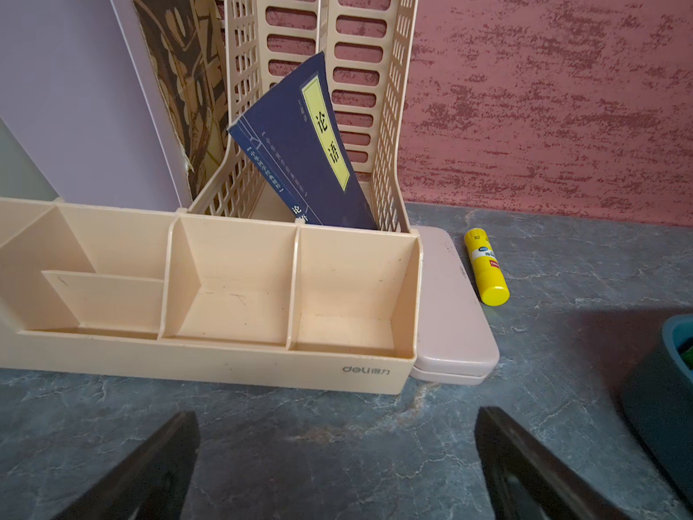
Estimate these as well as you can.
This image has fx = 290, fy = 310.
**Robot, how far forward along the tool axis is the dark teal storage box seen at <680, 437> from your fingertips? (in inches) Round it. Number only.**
2

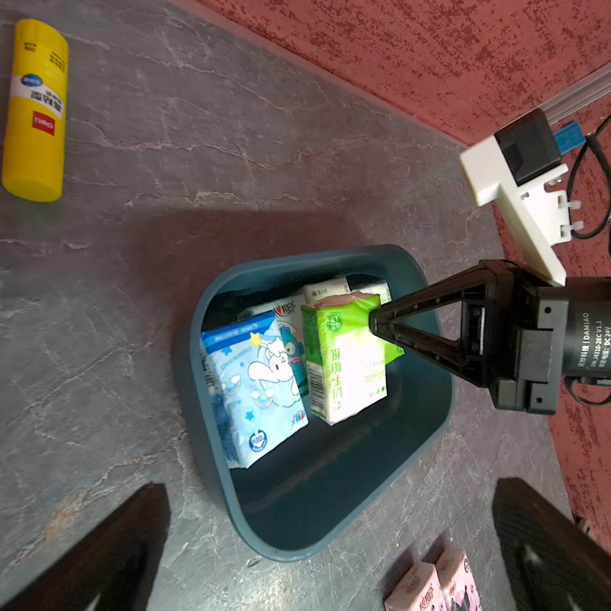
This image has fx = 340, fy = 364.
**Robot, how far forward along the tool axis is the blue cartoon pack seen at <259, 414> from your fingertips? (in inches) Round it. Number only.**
3

